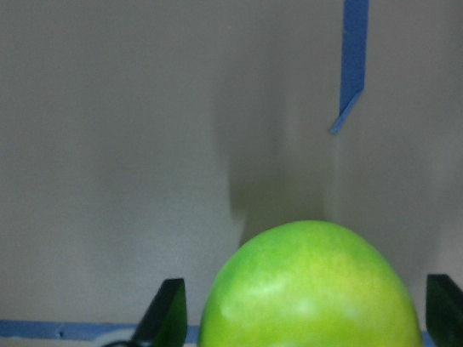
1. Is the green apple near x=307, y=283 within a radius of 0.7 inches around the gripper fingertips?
No
